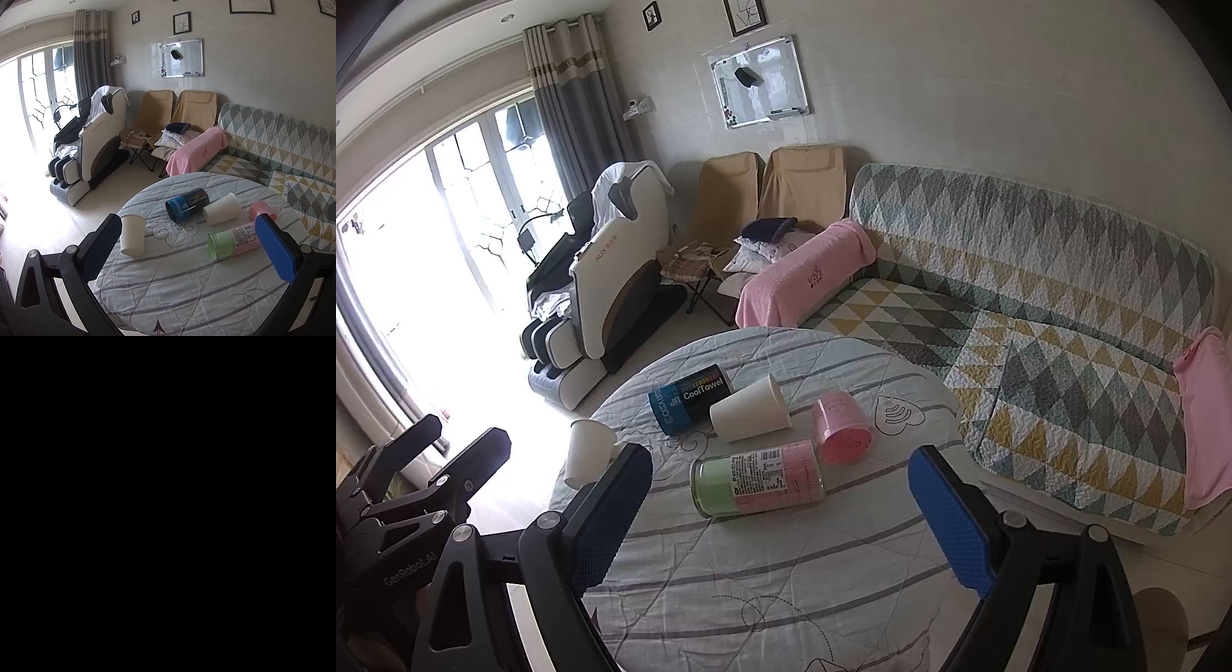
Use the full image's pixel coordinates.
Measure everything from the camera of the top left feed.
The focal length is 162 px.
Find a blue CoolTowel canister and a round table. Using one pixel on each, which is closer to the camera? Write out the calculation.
Blue CoolTowel canister: pixel (187, 204), depth ≈ 40.8 cm
Round table: pixel (191, 288), depth ≈ 26.6 cm
Depths: 26.6 < 40.8
Answer: round table
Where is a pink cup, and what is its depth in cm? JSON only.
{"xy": [262, 209], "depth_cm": 37.4}
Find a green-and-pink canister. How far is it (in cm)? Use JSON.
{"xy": [234, 240], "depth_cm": 30.3}
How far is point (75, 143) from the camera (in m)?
1.59
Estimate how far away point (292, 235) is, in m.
0.35
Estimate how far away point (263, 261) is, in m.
0.30
